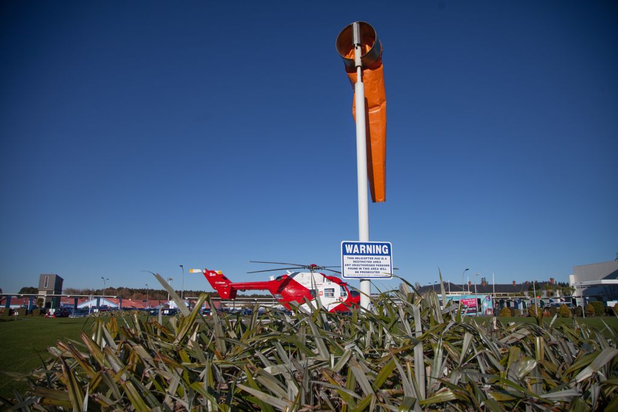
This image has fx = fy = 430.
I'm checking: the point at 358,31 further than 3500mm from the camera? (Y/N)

Y

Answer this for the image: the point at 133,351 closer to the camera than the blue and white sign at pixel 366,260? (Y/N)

Y

